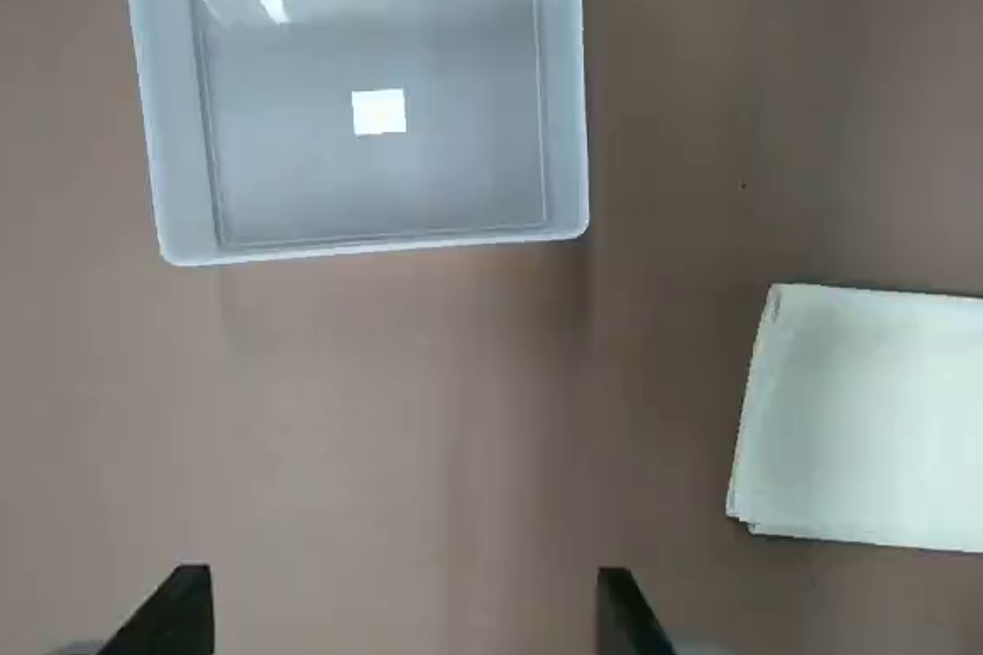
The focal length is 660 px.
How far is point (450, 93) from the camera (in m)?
0.571
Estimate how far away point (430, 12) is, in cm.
55.9
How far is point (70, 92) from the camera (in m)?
0.563
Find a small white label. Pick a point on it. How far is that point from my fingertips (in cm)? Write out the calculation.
Where the fingertips would meet: pixel (409, 577), depth ≈ 15.6 cm
Small white label: pixel (379, 114), depth ≈ 57.3 cm
Forward = object depth - fingertip depth = 57.3 - 15.6 = 41.7 cm
Right of the fingertips ≈ -4.8 cm
Down from the fingertips ≈ -27.0 cm
Total distance = √(forward² + right² + down²) = √(41.7² + (-4.8)² + (-27.0)²) = 49.9 cm
